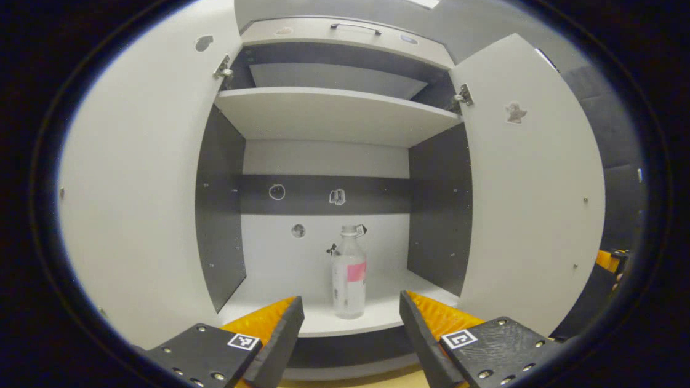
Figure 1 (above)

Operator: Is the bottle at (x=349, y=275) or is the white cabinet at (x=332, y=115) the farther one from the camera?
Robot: white cabinet
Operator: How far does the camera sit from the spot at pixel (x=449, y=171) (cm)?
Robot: 42.5
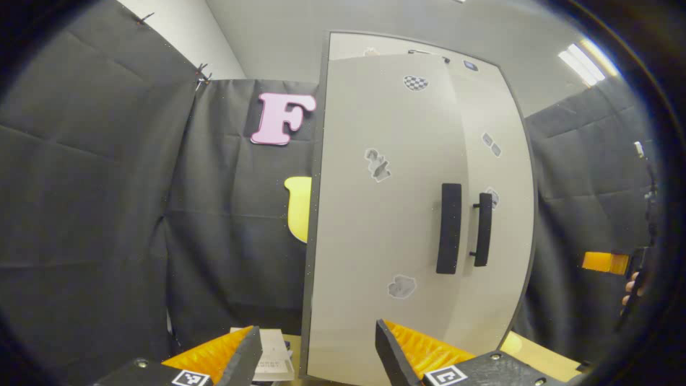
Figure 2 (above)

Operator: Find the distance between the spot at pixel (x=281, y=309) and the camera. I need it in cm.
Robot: 81.2
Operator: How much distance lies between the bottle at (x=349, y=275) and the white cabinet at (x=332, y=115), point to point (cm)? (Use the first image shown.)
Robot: 36.4
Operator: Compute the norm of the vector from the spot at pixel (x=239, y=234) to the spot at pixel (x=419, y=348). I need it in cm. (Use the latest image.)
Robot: 87.7
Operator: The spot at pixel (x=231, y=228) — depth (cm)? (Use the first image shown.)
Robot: 42.0
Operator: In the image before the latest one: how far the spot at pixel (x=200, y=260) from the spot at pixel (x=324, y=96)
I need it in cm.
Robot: 39.3
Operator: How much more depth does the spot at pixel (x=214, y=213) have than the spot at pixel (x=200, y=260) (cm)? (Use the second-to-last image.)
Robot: 7.9
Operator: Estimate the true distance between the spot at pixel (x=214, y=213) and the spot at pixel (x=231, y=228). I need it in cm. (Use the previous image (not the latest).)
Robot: 10.9
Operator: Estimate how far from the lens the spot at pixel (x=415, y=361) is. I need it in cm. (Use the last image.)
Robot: 8.2
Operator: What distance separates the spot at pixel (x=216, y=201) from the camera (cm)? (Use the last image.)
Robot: 84.6
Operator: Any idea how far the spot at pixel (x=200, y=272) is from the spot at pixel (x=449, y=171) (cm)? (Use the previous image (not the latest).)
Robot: 55.2
